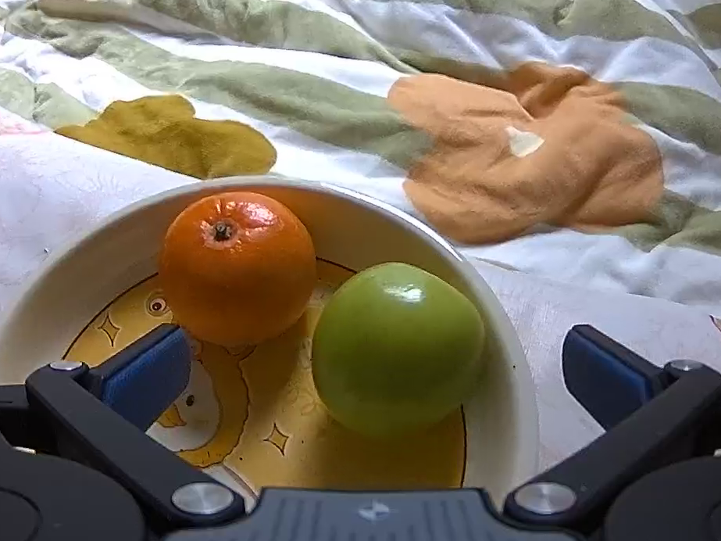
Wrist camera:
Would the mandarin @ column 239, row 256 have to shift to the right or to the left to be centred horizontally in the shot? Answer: right
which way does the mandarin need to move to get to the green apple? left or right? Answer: right
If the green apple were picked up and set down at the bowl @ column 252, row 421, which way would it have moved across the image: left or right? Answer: left
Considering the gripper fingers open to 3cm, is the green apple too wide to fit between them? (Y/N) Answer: Y
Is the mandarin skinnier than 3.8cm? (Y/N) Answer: N
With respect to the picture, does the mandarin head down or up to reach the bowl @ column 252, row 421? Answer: down
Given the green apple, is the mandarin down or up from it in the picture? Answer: up
